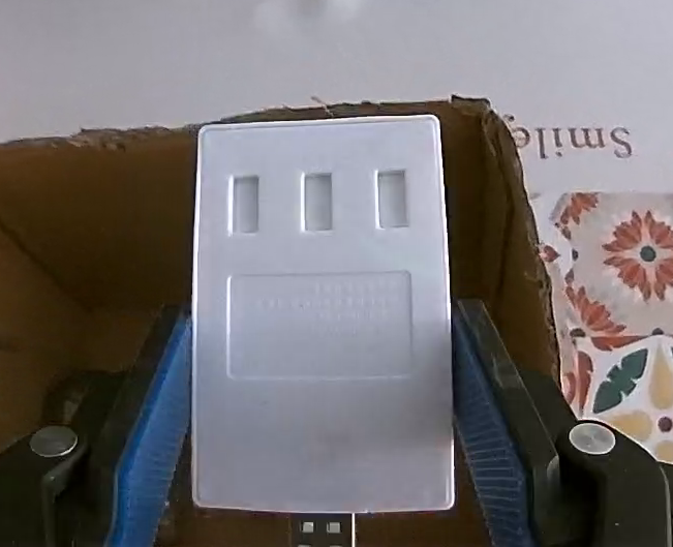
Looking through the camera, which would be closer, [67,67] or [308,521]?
[308,521]

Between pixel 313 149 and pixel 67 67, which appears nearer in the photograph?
pixel 313 149

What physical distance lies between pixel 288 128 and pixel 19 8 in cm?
59.0

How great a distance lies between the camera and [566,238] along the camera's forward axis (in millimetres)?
346

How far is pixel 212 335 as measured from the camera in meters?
0.115

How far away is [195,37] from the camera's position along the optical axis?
483mm

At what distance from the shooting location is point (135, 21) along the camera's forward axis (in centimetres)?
50.8

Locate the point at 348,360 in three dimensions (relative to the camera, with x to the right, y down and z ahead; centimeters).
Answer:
(0.2, 1.5, 11.2)

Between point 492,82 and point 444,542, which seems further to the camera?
point 492,82

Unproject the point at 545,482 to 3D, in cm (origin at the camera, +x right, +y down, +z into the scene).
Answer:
(2.6, 2.7, 7.5)

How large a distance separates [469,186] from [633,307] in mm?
145

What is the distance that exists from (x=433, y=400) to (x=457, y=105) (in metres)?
0.126

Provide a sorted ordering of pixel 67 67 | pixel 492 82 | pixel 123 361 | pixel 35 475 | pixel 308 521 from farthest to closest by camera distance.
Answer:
pixel 67 67 > pixel 492 82 > pixel 123 361 > pixel 308 521 > pixel 35 475

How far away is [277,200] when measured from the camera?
0.385ft

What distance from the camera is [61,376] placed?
1.076ft

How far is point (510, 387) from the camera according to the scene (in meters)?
0.092

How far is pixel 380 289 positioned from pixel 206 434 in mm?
41

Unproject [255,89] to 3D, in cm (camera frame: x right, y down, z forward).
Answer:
(-5.8, -13.1, 44.2)

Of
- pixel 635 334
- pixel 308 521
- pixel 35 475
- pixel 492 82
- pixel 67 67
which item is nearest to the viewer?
pixel 35 475

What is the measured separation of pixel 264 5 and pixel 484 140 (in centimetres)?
34.4

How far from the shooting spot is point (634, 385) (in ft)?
0.981

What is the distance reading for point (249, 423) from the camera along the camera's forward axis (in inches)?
4.40

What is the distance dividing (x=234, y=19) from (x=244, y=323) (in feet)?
1.429
